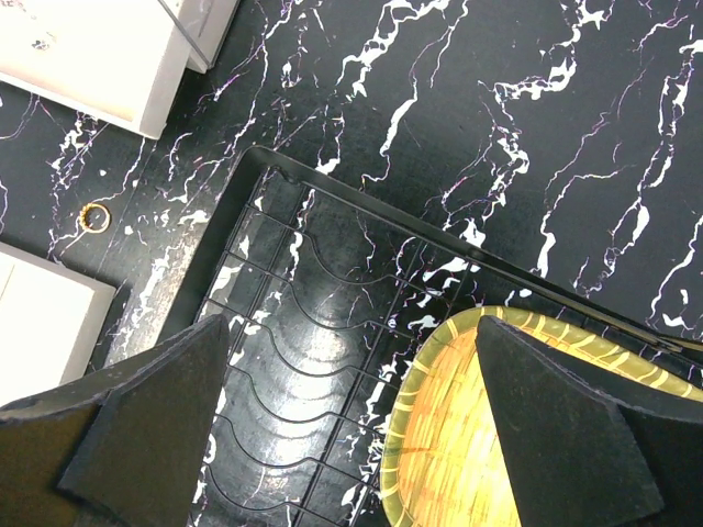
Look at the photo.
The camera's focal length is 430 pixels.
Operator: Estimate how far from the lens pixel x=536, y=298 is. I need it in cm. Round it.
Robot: 32 centimetres
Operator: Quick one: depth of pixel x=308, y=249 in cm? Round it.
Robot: 33 centimetres
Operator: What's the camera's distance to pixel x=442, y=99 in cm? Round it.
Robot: 32 centimetres
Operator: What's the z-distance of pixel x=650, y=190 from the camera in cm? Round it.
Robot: 32 centimetres
